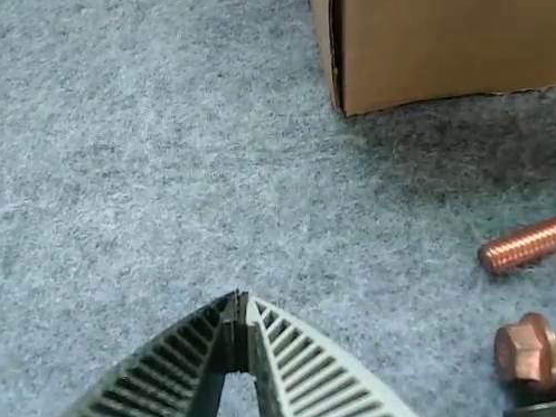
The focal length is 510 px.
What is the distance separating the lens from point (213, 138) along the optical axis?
0.526 ft

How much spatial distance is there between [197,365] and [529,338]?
0.077 meters

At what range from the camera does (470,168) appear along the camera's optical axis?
15.3cm

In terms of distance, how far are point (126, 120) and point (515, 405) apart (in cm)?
13.7

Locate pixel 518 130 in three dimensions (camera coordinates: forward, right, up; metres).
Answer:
(0.157, 0.072, 0.023)

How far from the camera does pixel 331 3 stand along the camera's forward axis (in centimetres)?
12.2

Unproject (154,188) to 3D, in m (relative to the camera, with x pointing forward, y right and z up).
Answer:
(0.155, -0.038, 0.006)

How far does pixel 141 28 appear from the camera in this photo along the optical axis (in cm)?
17.6

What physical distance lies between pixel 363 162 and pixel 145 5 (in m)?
0.095

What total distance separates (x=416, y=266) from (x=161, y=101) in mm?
95

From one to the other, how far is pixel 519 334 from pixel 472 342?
0.016m

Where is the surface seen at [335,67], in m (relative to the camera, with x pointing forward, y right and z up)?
(0.145, 0.016, 0.040)

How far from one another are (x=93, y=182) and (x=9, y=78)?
0.166 ft

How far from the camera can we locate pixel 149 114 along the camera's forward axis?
16.4cm

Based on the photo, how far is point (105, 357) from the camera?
0.139m

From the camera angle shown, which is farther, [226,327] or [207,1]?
[207,1]

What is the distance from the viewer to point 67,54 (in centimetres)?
17.3

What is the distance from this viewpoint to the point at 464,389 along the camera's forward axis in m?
0.131

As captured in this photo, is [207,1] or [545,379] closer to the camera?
[545,379]

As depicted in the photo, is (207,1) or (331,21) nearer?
(331,21)

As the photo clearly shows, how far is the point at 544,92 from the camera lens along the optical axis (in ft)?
0.529
